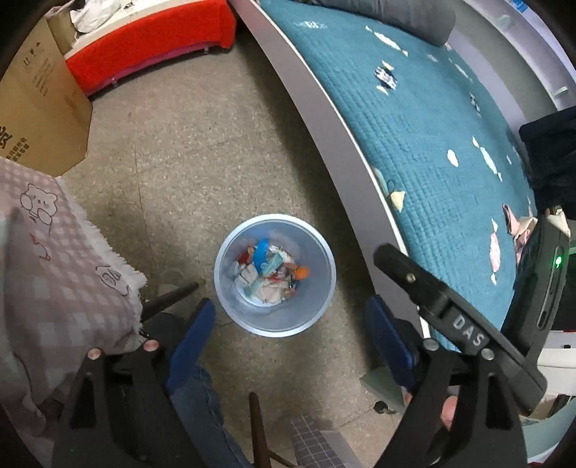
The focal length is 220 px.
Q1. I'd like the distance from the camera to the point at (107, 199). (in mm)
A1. About 592 mm.

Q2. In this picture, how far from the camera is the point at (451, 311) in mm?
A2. About 92 mm.

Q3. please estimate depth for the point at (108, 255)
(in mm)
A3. About 232 mm.

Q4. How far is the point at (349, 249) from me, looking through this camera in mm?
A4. About 754 mm.

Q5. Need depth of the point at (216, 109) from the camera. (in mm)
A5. About 732 mm.

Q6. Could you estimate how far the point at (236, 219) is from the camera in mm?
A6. About 689 mm.

